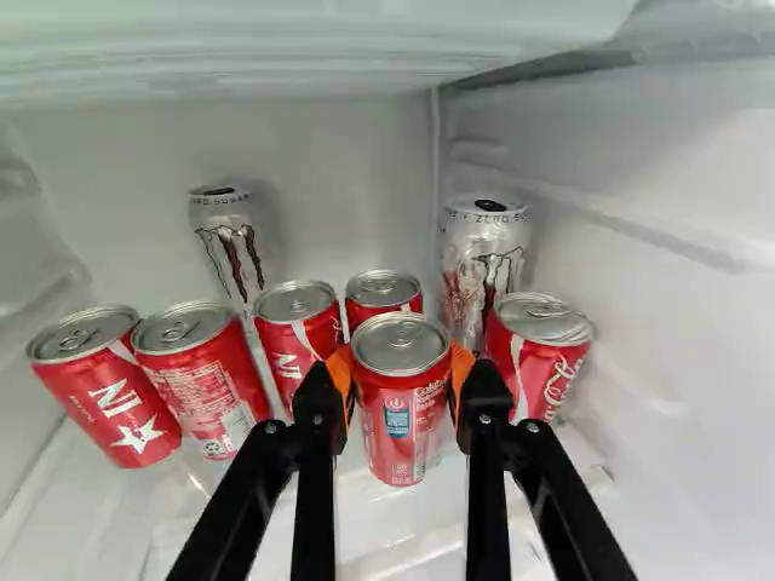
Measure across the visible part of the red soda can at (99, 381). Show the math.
Actual span ≈ 10.7 cm
Opposite edges: (74, 313), (132, 468)
Span in the image = √((132 − 74)² + (468 − 313)²) = 165 px
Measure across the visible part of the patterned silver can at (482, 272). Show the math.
Actual span ≈ 5.5 cm
Opposite edges: (440, 270), (519, 274)
Span in the image = √((519 − 440)² + (274 − 270)²) = 79 px
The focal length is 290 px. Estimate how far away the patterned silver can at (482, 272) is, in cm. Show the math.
Depth = focal length × actual span ÷ span in the image = 290 × 5.5 ÷ 79 = 20.2 cm
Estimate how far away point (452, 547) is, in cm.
16.1
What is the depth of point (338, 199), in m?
0.313
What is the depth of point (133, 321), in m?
0.176
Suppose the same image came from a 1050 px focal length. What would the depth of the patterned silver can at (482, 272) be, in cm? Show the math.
Depth = focal length × actual span ÷ span in the image = 1050 × 5.5 ÷ 79 = 73.1 cm
